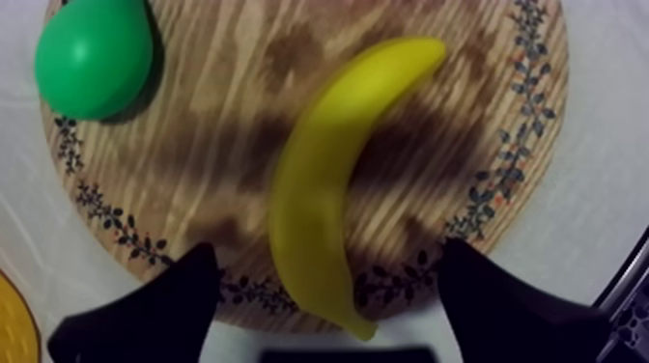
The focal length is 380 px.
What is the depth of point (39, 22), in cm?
20.3
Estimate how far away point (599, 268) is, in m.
0.204
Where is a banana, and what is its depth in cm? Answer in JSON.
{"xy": [381, 73], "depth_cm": 17.1}
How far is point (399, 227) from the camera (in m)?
0.205
